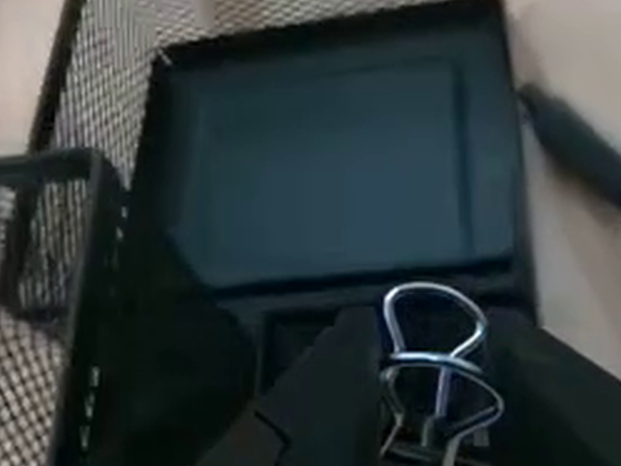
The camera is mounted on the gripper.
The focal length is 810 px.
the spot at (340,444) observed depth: 69 millimetres
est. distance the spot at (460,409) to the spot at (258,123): 128 millimetres
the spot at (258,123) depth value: 228 millimetres
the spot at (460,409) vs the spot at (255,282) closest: the spot at (460,409)
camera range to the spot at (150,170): 230 millimetres
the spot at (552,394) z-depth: 78 millimetres
